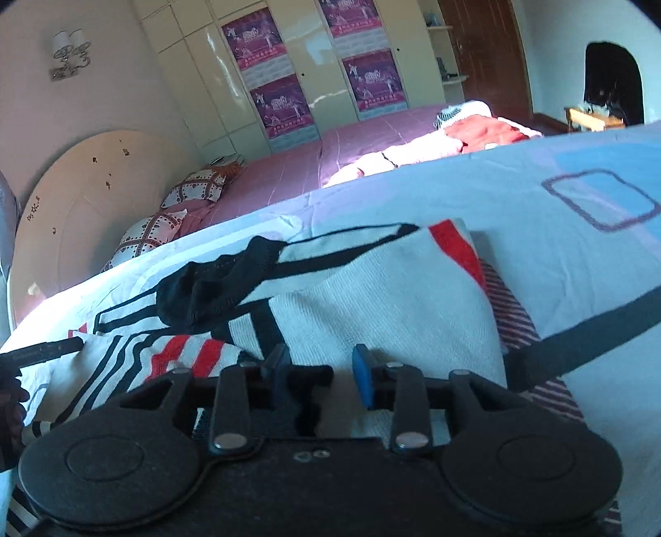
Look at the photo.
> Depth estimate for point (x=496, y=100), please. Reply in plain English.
The image puts point (x=496, y=100) at a depth of 2.37 metres.
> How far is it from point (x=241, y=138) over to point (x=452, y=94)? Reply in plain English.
Taking depth into account, point (x=241, y=138) and point (x=452, y=94) are 1.93 metres apart.
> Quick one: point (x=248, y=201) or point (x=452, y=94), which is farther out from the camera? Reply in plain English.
Measured from the camera, the farther of point (x=452, y=94) and point (x=248, y=201) is point (x=452, y=94).
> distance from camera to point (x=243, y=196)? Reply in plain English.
The distance from the camera to point (x=243, y=196) is 1.45 metres.
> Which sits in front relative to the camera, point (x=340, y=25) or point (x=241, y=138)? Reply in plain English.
Depth-wise, of point (x=340, y=25) and point (x=241, y=138), the nearer is point (x=340, y=25).
